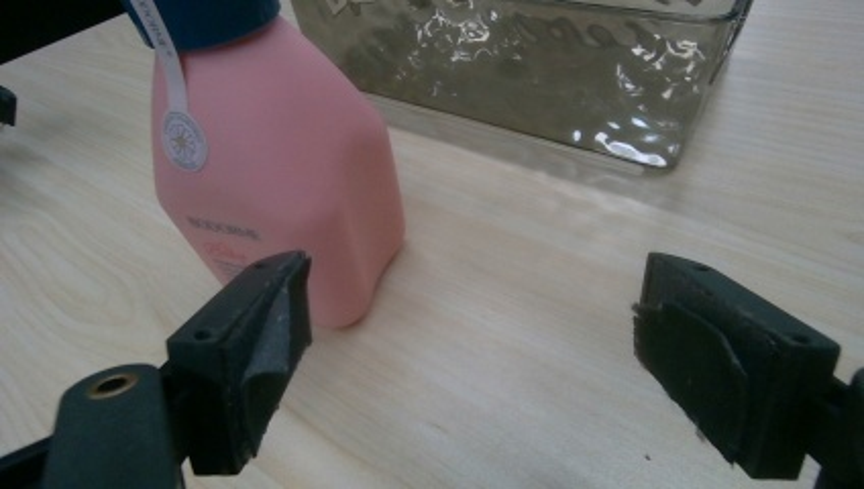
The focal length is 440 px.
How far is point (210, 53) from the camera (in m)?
0.115
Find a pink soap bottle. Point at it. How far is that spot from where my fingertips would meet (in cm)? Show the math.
Where the fingertips would meet: at (466, 270), depth ≈ 11.2 cm
Pink soap bottle: at (274, 168), depth ≈ 12.9 cm
Forward = object depth − fingertip depth = 12.9 − 11.2 = 1.7 cm
Right of the fingertips ≈ -5.5 cm
Down from the fingertips ≈ -2.9 cm
Distance = √(forward² + right² + down²) = √(1.7² + (-5.5)² + (-2.9)²) = 6.4 cm
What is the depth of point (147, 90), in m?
0.362
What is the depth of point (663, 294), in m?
0.087
